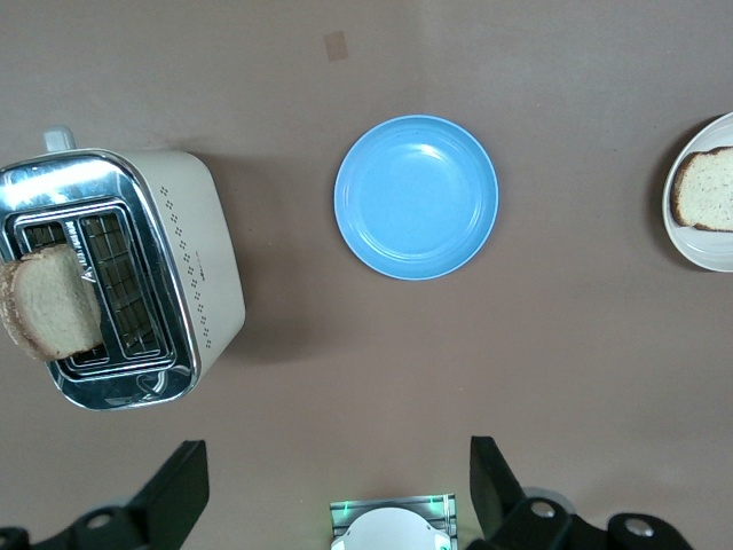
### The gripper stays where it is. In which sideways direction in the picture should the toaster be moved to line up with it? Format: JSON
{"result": "right"}

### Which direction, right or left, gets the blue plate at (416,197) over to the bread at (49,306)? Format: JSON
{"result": "left"}

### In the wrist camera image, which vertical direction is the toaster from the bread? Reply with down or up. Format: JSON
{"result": "up"}

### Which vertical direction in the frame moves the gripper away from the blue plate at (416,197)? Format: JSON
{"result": "down"}

